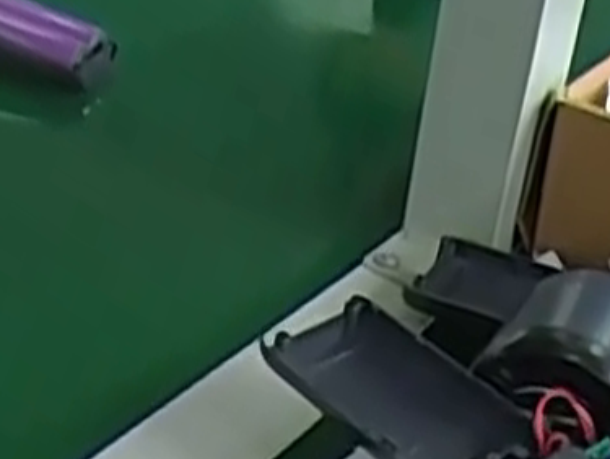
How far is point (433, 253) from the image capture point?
480 millimetres

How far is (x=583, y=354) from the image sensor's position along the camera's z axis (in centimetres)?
36.1

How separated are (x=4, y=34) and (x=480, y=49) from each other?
253mm

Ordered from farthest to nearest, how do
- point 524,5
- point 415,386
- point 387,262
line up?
point 387,262
point 524,5
point 415,386

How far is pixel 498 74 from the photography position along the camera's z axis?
1.505 feet

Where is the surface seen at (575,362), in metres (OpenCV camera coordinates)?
(0.076, 0.037, 0.360)

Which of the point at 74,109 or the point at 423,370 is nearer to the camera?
the point at 423,370

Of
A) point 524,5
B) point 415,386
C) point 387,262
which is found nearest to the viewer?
point 415,386

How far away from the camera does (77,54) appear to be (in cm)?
59.8

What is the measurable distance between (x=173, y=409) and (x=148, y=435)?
14mm

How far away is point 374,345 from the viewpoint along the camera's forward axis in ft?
1.284

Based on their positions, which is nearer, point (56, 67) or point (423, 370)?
point (423, 370)

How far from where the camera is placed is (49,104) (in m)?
0.623

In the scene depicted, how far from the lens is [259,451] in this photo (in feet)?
1.282

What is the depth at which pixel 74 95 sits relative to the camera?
0.605 meters

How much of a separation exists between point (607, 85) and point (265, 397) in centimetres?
19.5

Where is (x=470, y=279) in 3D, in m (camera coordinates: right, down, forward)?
(0.060, 0.018, 0.460)

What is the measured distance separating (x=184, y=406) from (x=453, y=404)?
0.092 meters

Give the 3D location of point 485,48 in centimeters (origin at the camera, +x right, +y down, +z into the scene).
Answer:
(6.5, -6.5, 45.4)

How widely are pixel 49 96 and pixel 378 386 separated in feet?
0.998

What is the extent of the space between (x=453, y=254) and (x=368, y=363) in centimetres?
9.9

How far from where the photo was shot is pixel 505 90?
0.462 m
